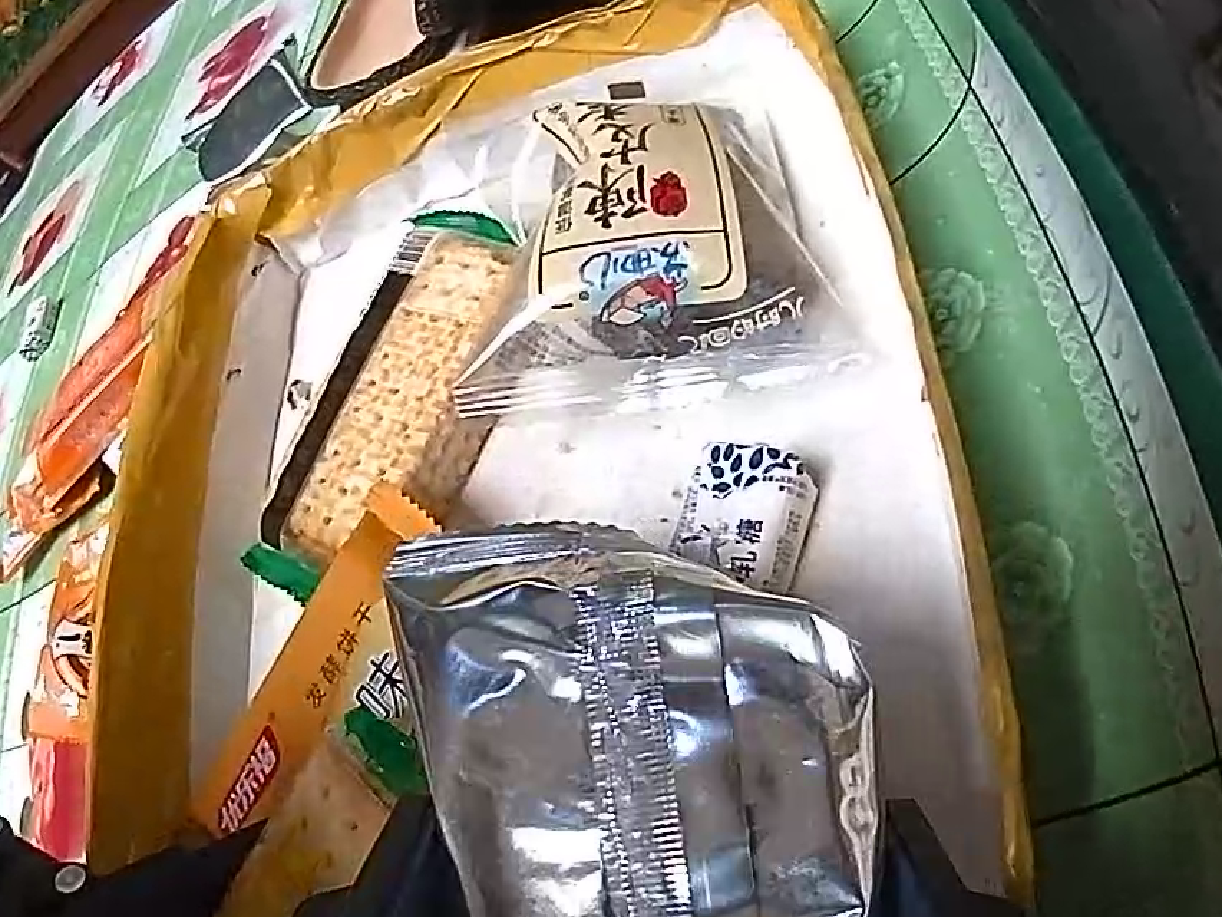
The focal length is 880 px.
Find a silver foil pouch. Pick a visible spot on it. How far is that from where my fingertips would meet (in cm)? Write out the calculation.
Where the fingertips would meet: pixel (658, 824), depth ≈ 12.9 cm
Silver foil pouch: pixel (646, 735), depth ≈ 10.2 cm
Forward = object depth - fingertip depth = 10.2 - 12.9 = -2.7 cm
Right of the fingertips ≈ -0.2 cm
Down from the fingertips ≈ -1.9 cm
Distance = sqrt(forward^2 + right^2 + down^2) = sqrt((-2.7)^2 + (-0.2)^2 + (-1.9)^2) = 3.3 cm
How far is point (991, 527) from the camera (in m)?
0.14
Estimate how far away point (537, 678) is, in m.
0.11
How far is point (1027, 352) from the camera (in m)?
0.14
